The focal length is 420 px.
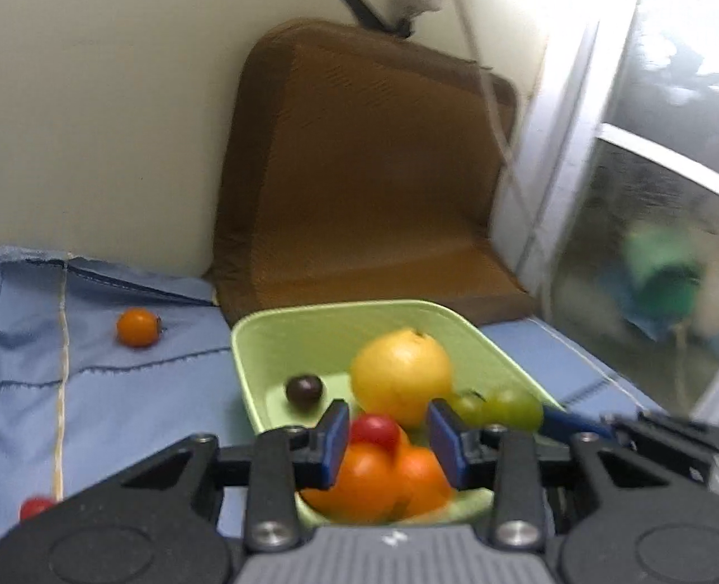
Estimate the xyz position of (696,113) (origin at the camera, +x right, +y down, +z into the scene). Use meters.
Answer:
(0.409, -0.232, 0.353)

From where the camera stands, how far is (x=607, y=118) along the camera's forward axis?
1.522 ft

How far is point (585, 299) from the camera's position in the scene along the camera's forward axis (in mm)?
544

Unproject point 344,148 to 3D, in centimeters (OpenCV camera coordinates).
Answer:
(-1.6, -13.8, 38.6)

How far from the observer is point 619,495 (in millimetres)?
59

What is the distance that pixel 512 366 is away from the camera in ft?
0.86

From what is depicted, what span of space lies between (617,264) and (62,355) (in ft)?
2.08

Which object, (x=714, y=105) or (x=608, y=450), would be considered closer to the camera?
(x=608, y=450)

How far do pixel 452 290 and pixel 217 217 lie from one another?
25.8 cm

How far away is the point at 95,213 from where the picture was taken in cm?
31.3

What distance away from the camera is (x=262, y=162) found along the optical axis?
35.6 centimetres

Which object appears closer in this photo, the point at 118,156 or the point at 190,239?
the point at 118,156

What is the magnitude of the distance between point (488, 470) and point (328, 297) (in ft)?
1.02

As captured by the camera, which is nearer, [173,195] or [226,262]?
[173,195]

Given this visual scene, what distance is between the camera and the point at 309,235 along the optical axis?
0.42m

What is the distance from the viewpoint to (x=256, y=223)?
1.271 feet

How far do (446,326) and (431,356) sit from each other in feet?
0.25

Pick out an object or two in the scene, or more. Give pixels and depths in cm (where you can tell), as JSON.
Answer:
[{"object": "red tomato", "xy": [36, 507]}, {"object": "green tomato", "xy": [515, 406], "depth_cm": 17.6}, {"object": "blue cloth", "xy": [4, 375]}, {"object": "brown cushion", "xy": [361, 168], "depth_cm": 40.8}, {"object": "orange tomato", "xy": [378, 478]}, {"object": "light green tray", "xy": [250, 331], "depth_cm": 25.5}]
